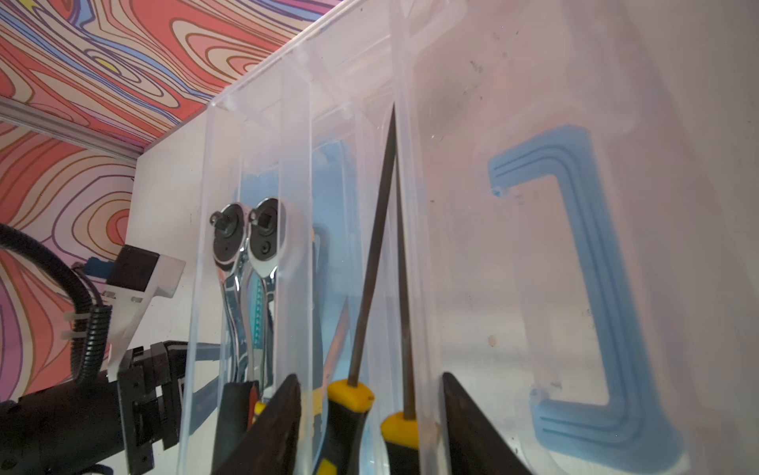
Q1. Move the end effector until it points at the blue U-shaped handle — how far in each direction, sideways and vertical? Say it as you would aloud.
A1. Right sixteen centimetres and down eight centimetres.

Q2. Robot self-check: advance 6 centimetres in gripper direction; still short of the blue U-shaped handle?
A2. No.

